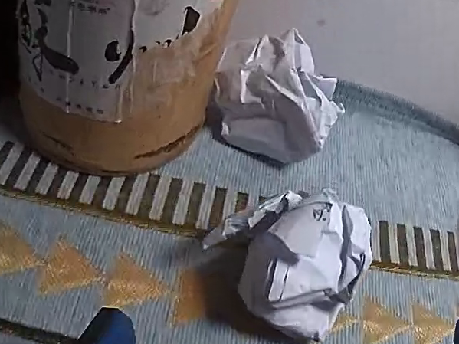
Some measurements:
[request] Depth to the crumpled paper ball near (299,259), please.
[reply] About 6.3 inches.
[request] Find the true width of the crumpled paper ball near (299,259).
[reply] Close to 2.0 inches.
